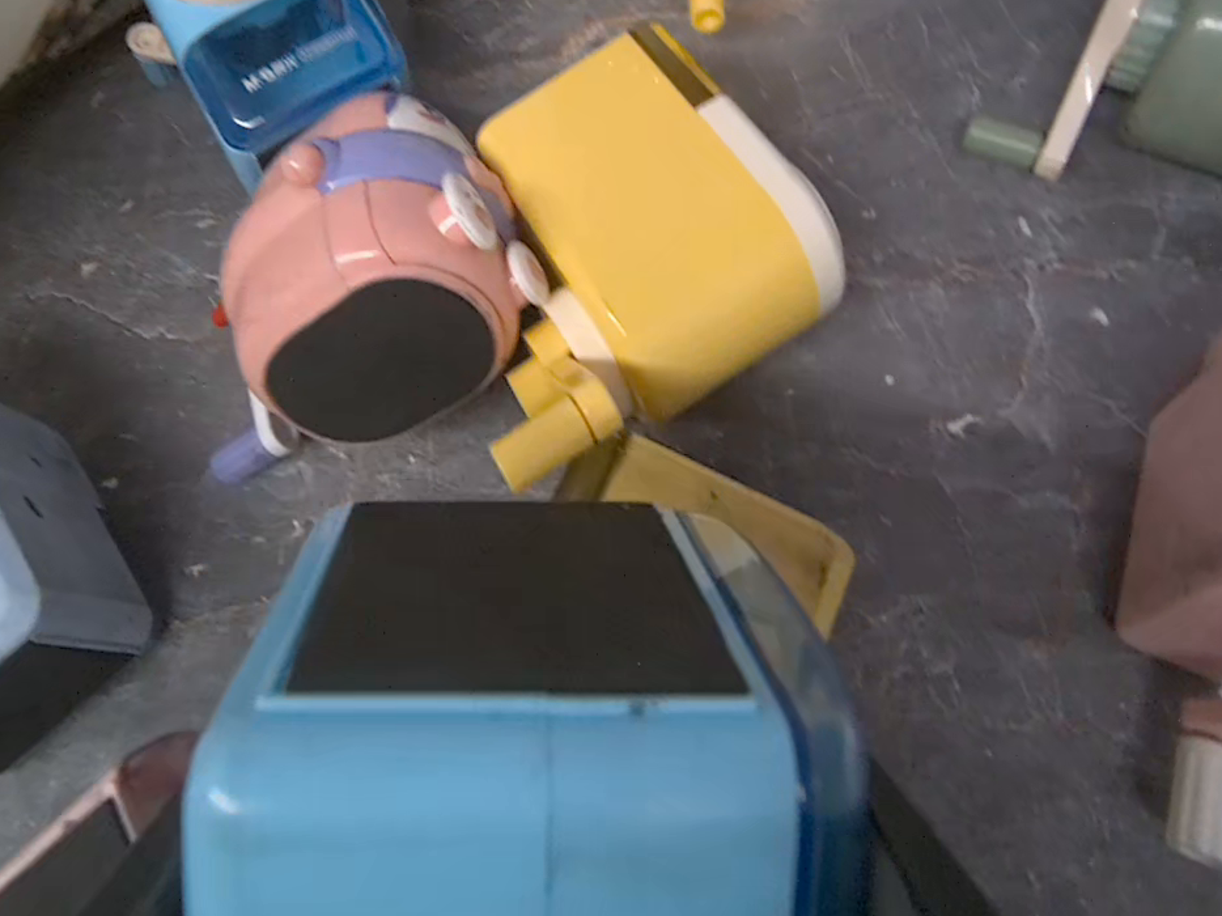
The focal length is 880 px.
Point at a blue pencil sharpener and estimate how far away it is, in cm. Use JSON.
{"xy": [525, 826], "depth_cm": 6.4}
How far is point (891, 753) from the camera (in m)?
0.20
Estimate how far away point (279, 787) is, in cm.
6.5
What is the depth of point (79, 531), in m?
0.23
